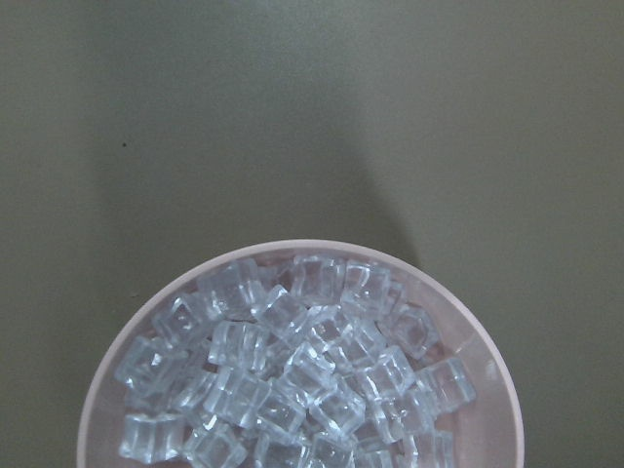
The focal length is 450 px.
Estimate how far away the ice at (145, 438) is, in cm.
22.5
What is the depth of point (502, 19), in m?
0.288
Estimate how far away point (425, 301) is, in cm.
22.5
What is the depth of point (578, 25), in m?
0.290
